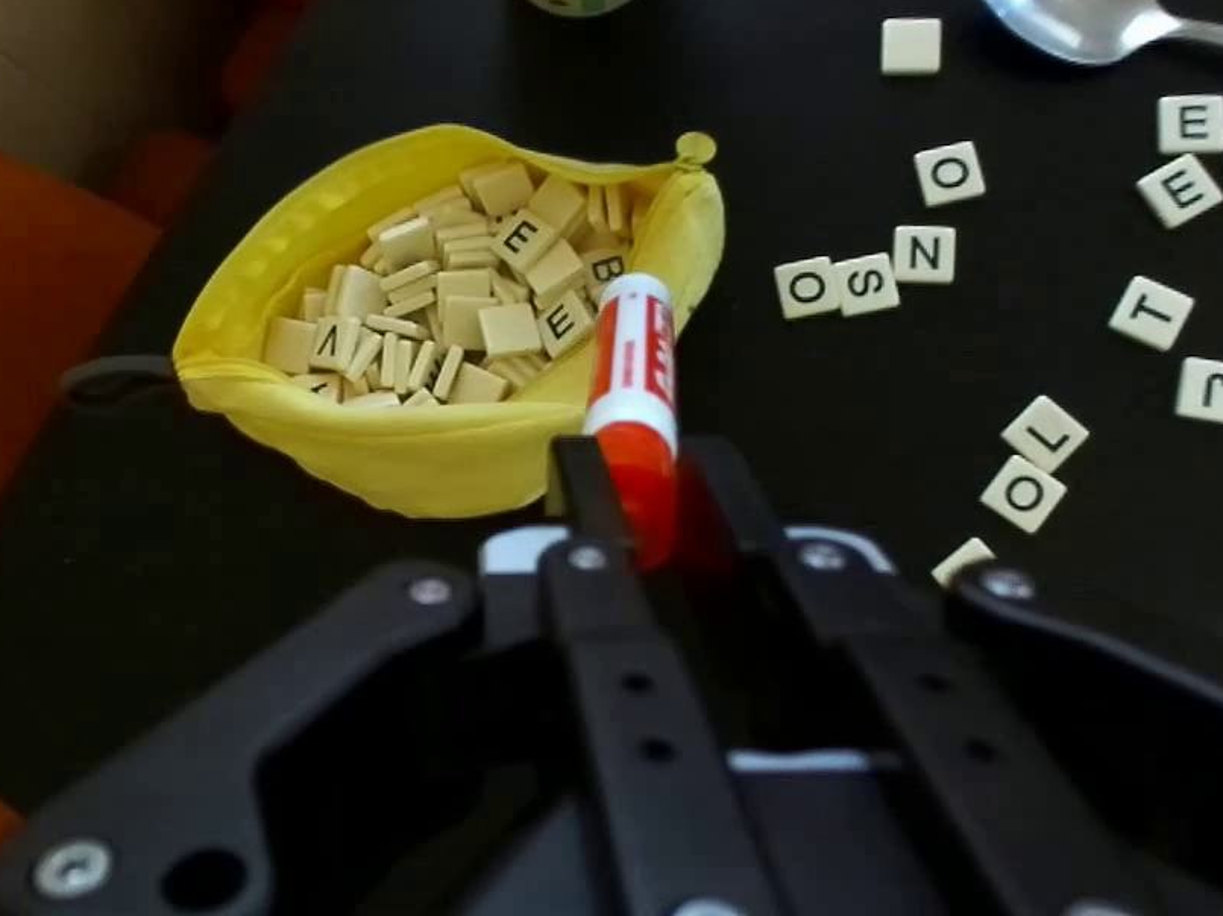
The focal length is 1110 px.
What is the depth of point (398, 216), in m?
0.403
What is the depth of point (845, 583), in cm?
12.1
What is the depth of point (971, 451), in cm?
36.9
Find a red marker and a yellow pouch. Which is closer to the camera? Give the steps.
Red marker: pixel (631, 395), depth ≈ 19.0 cm
Yellow pouch: pixel (436, 463), depth ≈ 36.1 cm
Comparison: 19.0 < 36.1
Answer: red marker
